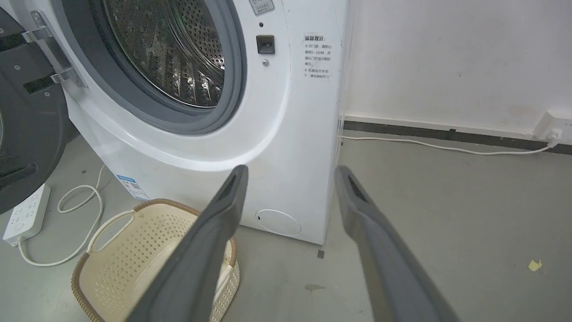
How far into the scene is the washing machine at <286, 134>, counting from the camera in millimetres? Tell me briefly.
Answer: Roughly 334 millimeters from the viewpoint.
Which of the surface at <390, 244> and the surface at <408, 131> is at the front, depth-wise? Answer in a sentence.
Answer: The surface at <390, 244> is in front.
How much more remote from the camera is the surface at <426, 182> than the cream basket at <134, 250> in millimetres? Tell me briefly.
Answer: Roughly 167 millimeters.
